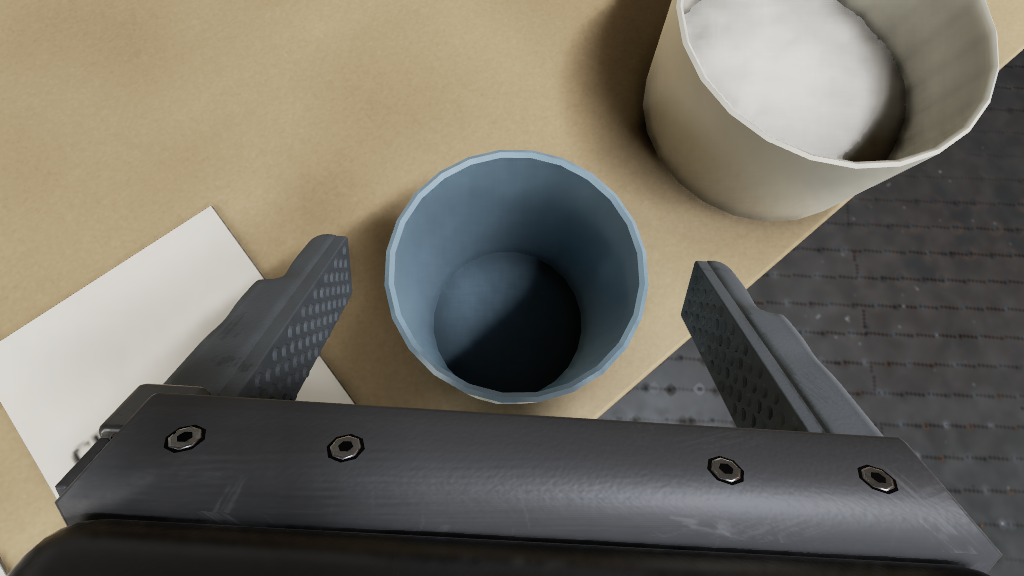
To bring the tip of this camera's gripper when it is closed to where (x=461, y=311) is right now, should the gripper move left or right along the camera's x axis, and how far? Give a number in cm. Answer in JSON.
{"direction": "left", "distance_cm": 2.3}

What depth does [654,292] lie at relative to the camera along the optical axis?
228 mm

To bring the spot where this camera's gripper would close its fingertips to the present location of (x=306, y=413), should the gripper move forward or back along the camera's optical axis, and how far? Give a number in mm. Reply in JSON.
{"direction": "back", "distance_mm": 89}

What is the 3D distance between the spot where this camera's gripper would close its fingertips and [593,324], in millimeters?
46

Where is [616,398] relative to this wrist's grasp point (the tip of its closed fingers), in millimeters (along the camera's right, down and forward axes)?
(40, 49, 52)

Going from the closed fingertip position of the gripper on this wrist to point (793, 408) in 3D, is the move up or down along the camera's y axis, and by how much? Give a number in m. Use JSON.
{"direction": "down", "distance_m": 0.027}

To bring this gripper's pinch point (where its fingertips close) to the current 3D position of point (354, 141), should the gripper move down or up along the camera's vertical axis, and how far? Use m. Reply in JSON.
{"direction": "up", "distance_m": 0.063}

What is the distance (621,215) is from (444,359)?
100mm

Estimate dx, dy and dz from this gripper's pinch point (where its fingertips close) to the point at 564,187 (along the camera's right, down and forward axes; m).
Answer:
(0.014, -0.027, -0.001)

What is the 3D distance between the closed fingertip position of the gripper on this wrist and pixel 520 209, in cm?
3.3

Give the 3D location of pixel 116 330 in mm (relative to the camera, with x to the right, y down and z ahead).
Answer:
(-159, 17, 213)

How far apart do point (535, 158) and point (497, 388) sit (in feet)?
0.322

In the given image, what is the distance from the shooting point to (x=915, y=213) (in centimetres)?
119.9

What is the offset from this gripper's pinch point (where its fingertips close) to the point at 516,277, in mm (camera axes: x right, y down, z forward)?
(-1, -1, 60)

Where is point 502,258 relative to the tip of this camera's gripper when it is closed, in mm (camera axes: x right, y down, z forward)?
(-7, -9, 62)

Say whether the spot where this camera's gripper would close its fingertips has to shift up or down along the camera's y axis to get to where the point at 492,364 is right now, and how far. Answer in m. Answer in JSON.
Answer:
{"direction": "down", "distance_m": 0.034}

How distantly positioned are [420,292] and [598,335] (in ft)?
0.208

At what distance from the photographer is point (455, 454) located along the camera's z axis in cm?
7.0

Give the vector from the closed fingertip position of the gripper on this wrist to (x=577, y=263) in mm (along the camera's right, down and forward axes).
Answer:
(22, -6, 37)

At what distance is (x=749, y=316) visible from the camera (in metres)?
0.131
